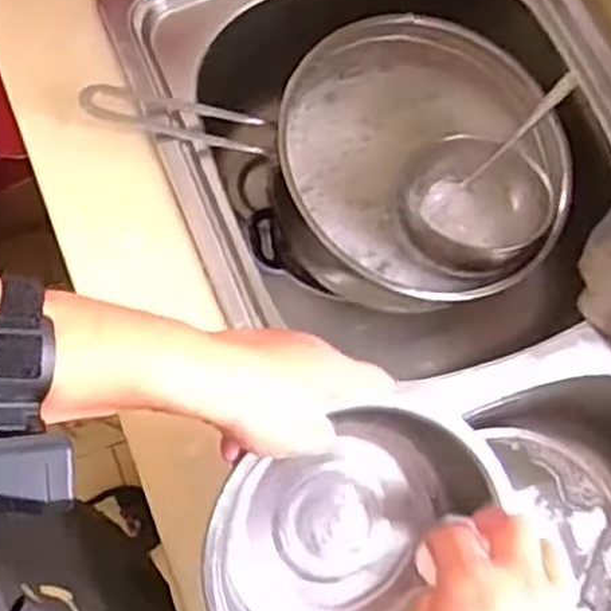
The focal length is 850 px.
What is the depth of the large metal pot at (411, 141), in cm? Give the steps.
Edges: (272, 183), (573, 181)
Actual span ≈ 26.3 cm
Apparent span = √((573 − 272)² + (183 − 181)²) = 301 px
Distance = focal length × actual span ÷ apparent span = 850 × 26.3 ÷ 301 = 74.3 cm
